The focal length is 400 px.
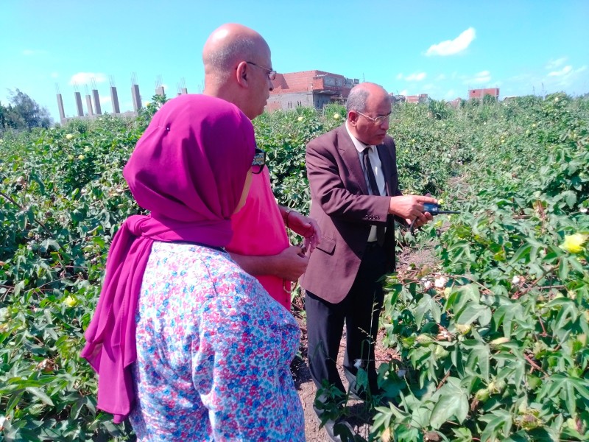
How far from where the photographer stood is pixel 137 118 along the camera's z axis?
6117 mm

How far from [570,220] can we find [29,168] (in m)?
5.12

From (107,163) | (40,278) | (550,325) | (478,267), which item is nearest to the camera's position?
(550,325)

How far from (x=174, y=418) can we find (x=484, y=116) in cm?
1889

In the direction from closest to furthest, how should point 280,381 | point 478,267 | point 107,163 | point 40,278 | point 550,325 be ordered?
1. point 280,381
2. point 550,325
3. point 478,267
4. point 40,278
5. point 107,163

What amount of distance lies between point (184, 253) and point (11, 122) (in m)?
31.4

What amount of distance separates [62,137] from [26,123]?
2527 centimetres

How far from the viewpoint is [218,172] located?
821 millimetres

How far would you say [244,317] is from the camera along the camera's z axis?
77 cm

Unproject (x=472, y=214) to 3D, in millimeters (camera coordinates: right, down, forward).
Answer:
(953, -34, 2164)

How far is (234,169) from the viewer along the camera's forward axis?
841 millimetres

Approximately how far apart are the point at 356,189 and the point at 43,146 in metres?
6.32

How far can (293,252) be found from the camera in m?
1.37

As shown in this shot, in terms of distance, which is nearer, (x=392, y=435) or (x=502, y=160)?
(x=392, y=435)

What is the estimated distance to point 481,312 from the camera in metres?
1.12

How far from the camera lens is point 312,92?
77.2 feet

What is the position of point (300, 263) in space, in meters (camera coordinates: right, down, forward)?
(0.02, 0.14, 1.35)

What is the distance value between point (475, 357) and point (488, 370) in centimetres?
4

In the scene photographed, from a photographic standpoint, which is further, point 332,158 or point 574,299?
point 332,158

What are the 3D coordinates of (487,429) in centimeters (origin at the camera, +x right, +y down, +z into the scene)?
(48, 52, 100)

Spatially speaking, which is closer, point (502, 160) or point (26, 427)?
point (26, 427)

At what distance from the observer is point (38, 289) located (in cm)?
196

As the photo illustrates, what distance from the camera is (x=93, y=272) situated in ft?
6.80
